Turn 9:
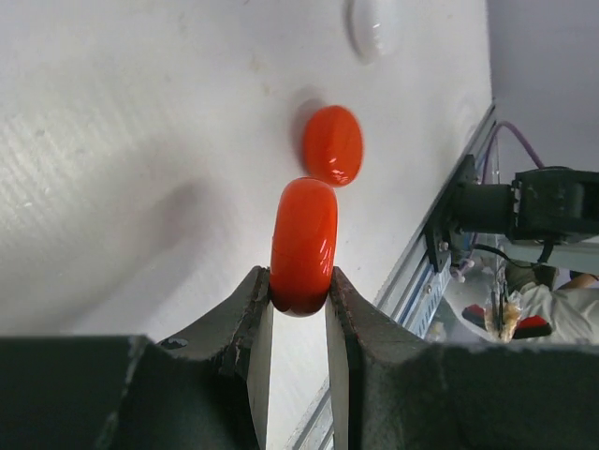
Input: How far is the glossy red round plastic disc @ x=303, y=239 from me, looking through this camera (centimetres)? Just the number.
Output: 11.1
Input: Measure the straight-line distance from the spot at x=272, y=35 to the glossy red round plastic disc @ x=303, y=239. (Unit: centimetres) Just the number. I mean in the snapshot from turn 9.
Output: 13.3
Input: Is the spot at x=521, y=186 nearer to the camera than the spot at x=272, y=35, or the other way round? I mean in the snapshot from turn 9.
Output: spot at x=272, y=35
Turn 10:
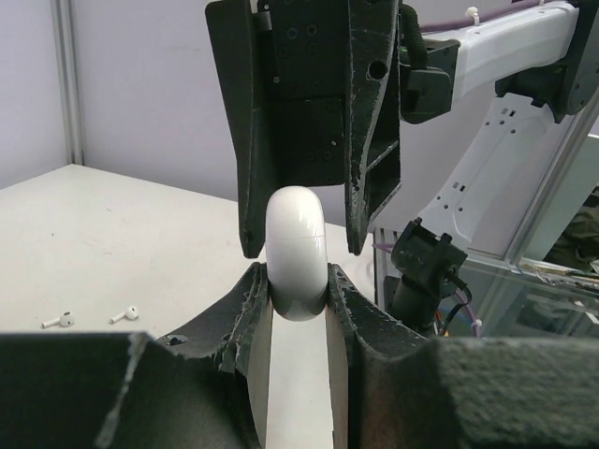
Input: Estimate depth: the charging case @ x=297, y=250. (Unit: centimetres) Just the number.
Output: 11.6
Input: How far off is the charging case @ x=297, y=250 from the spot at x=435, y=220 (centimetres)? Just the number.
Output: 39.3
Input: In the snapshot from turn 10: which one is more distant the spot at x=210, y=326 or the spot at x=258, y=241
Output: spot at x=258, y=241
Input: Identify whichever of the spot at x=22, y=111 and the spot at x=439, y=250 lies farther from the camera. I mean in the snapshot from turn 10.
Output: spot at x=22, y=111
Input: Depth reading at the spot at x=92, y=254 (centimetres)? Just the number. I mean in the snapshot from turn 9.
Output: 12.7
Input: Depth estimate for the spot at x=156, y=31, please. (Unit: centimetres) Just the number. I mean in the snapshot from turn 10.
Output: 73.3
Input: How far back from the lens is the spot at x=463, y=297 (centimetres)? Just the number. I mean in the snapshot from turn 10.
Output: 57.4
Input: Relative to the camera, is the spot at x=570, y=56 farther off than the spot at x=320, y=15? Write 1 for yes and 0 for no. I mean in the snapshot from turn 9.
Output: 1
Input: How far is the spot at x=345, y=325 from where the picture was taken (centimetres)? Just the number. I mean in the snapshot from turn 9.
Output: 8.6
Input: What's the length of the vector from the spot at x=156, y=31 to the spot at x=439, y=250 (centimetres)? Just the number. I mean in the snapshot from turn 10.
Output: 68.7
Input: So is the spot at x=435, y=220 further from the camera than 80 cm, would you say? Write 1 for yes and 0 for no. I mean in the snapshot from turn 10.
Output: 0
